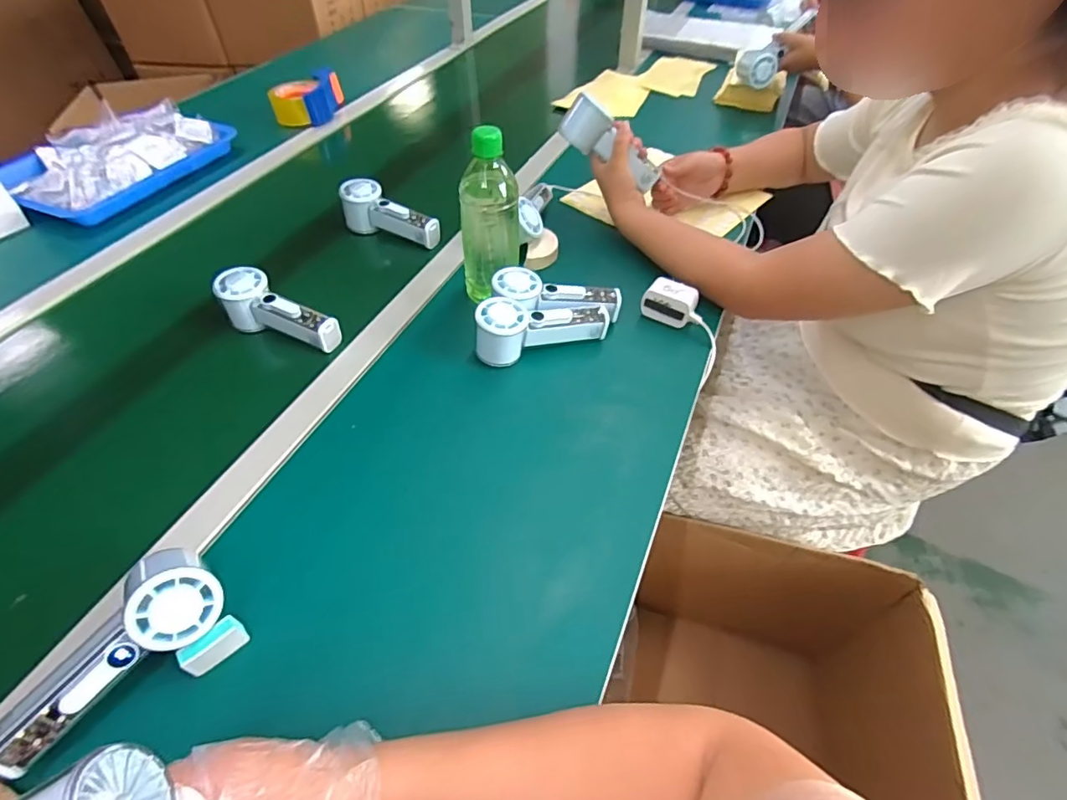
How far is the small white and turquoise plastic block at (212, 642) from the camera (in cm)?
39.8
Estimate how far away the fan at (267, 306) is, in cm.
62.4
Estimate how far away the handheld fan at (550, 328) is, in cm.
60.9
